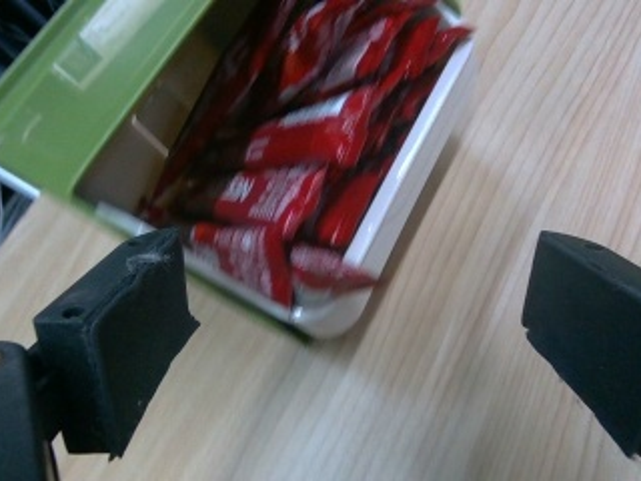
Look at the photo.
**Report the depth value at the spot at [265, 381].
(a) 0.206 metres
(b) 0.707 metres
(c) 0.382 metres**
a

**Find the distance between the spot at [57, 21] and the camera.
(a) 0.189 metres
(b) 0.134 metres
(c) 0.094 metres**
a

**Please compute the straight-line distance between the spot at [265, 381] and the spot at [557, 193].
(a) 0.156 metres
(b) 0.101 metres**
a

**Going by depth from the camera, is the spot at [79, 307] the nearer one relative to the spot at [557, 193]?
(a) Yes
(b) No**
a

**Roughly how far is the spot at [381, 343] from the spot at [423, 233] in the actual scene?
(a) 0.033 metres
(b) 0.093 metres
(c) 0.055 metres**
c

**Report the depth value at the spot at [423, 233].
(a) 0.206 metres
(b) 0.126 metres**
a

